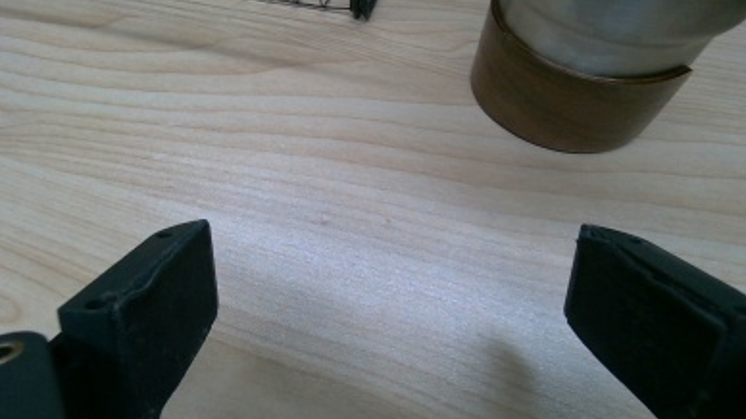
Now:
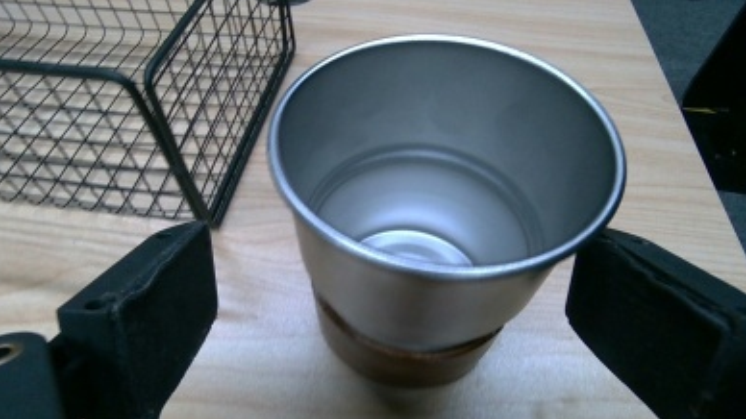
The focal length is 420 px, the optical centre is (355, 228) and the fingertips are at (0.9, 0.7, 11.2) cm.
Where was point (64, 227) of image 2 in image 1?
[216, 7]
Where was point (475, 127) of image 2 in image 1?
out of view
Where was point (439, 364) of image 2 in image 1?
[612, 91]
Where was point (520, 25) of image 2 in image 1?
out of view
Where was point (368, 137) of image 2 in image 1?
out of view
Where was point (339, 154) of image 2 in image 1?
out of view
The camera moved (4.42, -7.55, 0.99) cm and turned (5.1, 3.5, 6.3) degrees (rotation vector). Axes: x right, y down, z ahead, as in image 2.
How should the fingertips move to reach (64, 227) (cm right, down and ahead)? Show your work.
Match in image 1: (216, 7)
Lens distortion: small
Corrected for the turn = (216, 7) rotated by (-5.1, -3.5, -6.3) degrees = (172, 66)
Disparity in y = 66 - 227 = -161 px
Pixels from centre = 66 - 228 = -162 px
Depth = (focal length × move down - pixels from centre × move ahead) / disparity = (420 × (-7.55) - (-162) × 0.99) / (-161) = (-3171 - (-160.38)) / (-161) = -3010.62 / (-161) = 18.7 cm
Right of the camera ≈ -13.1 cm
Down from the camera ≈ 0.0 cm
From the fingertips = (right, down, depth) - fingertips = (-13.1, 0.0, 18.7) - (0.9, 0.7, 11.2) = (-14.0, -0.7, 7.5) cm
Between the fingers? no
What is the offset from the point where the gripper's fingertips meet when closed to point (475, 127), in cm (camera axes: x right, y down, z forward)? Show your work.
Match in image 1: out of view, so can't triangulate
Depth by eye ≈ 13.0 cm
Right of the camera = (x - centre x) × depth / focal length = (475 - 355) × 13.0 / 420 = 3.7 cm
Down from the camera = (y - centre y) × depth / focal length = (127 - 228) × 13.0 / 420 = -3.1 cm
From the fingertips = (right, down, depth) - fingertips = (3.7, -3.1, 13.0) - (0.9, 0.7, 11.2) = (2.8, -3.8, 1.8) cm
Between the fingers? no
